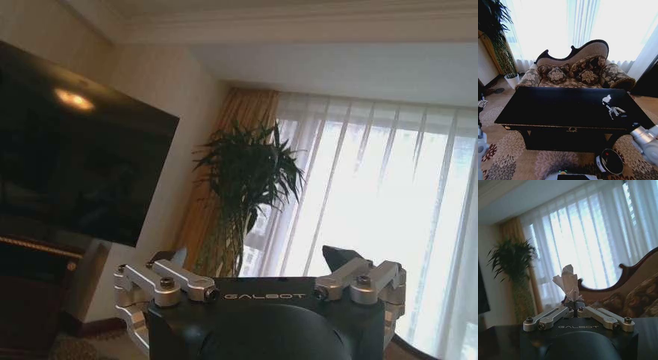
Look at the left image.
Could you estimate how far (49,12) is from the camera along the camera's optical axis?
2.153 metres

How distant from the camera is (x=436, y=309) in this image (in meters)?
1.908

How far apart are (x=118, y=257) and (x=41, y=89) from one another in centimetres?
119.8

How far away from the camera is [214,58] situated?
2308 mm

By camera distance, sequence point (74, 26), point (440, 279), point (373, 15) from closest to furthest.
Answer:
point (373, 15), point (440, 279), point (74, 26)

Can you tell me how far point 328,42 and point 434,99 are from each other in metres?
0.923

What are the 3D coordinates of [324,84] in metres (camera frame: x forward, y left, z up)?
(2.265, -0.652, 0.758)

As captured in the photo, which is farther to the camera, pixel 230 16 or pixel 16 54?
pixel 230 16

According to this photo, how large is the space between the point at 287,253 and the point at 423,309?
0.985 metres

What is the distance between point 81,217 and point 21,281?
1.420 ft

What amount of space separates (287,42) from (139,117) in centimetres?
105.9

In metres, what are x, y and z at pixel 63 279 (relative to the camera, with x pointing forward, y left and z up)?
(1.606, 0.976, -0.536)

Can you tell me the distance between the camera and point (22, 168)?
5.429 ft

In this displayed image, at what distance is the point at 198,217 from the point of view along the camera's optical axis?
260.6cm

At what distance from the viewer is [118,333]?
2.169 m

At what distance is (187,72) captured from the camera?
232.0 cm

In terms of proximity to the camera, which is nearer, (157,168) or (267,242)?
(157,168)

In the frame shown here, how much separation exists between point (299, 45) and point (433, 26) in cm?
70.9

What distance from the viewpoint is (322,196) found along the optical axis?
7.849 feet

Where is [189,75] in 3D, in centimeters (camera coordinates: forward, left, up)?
(235.1, 40.7, 85.8)

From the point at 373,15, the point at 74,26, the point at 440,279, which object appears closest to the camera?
the point at 373,15

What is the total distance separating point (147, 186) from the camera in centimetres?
193.0
